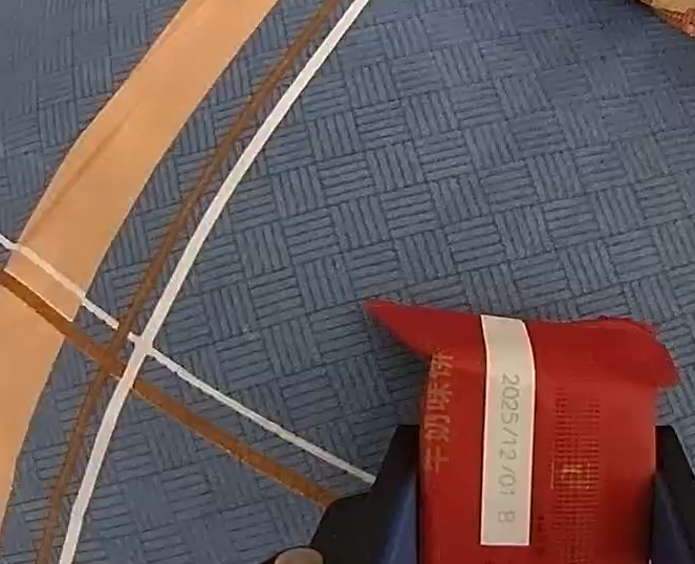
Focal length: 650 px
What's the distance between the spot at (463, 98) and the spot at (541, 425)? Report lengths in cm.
roughly 7.7 centimeters
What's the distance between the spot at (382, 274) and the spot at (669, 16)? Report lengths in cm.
roughly 9.5 centimeters
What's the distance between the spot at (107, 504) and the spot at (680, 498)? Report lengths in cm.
roughly 11.6 centimeters
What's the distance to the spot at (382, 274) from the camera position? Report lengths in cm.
Depth: 13.4 centimeters.
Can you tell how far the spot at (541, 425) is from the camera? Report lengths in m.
It's roughly 0.098 meters from the lens.
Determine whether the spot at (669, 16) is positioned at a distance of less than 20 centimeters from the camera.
Yes
